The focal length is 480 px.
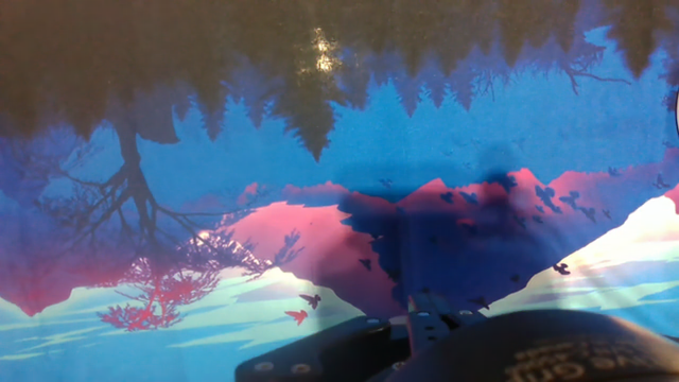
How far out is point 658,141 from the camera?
0.42 metres

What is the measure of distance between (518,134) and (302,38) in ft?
0.66

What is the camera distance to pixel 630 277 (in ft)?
1.44

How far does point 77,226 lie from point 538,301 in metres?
0.42

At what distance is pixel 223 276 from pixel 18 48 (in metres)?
0.25

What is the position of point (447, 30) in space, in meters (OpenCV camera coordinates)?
(0.084, -0.135, 0.399)

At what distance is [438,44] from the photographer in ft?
1.31

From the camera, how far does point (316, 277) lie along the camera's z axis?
434mm

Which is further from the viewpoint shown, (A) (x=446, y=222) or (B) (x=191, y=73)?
(A) (x=446, y=222)

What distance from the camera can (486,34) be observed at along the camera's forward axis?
1.313 ft

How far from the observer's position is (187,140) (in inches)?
16.18

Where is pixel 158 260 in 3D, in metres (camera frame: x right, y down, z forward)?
(-0.167, 0.060, 0.429)

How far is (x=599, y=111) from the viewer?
1.355ft

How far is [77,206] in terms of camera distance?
0.42 meters

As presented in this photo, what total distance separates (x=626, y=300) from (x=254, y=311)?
13.47 inches

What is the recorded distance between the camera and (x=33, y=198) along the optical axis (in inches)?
16.43

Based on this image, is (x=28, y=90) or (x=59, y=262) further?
(x=59, y=262)

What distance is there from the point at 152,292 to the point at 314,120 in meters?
0.21

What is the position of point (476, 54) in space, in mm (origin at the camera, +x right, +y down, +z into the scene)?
(109, -116, 403)

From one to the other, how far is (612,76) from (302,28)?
264mm
